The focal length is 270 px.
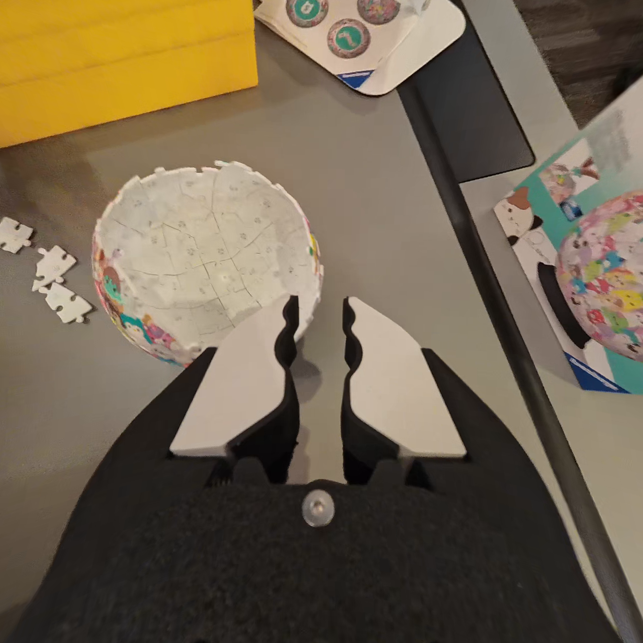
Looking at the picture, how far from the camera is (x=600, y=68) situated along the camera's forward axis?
117.9cm

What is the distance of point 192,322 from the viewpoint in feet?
0.561

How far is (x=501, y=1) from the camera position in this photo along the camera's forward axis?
1.054 feet

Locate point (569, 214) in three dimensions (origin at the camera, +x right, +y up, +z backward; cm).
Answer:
(19.1, 8.3, -20.8)

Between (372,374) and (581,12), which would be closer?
(372,374)

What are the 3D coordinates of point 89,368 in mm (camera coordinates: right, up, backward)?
(-194, -39, -225)

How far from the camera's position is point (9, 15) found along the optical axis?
0.180m

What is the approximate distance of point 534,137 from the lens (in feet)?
0.957

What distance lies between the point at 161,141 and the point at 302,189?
146 millimetres

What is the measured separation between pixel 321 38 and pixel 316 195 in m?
0.181

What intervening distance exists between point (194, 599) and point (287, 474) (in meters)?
0.200

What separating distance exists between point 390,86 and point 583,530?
1.487 ft

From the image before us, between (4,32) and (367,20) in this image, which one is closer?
(4,32)

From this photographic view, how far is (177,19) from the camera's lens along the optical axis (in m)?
0.206

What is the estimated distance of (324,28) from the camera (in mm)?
290

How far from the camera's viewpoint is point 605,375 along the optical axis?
0.727ft

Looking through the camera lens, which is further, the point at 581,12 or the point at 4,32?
the point at 581,12

